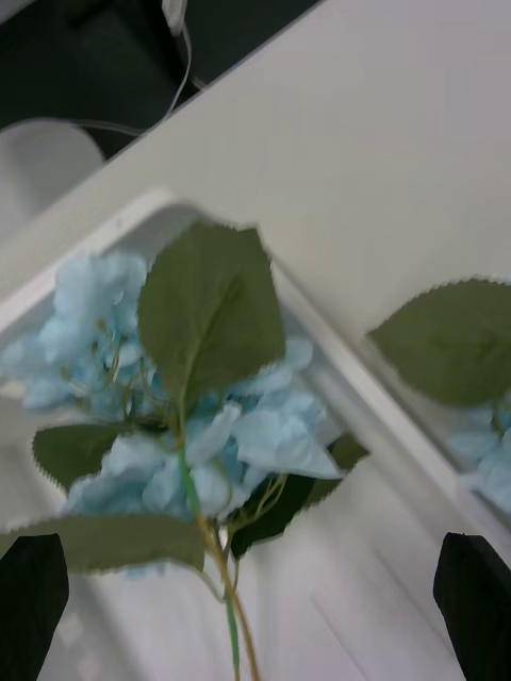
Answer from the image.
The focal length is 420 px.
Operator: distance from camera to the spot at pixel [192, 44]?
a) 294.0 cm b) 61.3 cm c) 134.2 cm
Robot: c
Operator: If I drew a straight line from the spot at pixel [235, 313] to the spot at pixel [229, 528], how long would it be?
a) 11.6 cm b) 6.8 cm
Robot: a
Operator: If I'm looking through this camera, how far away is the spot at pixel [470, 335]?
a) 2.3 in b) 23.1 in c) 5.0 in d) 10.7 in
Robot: d
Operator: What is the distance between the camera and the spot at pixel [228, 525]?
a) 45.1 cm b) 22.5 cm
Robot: b
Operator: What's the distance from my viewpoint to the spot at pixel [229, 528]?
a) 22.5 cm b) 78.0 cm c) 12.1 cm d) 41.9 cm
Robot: a
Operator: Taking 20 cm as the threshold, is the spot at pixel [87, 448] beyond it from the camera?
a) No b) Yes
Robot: b
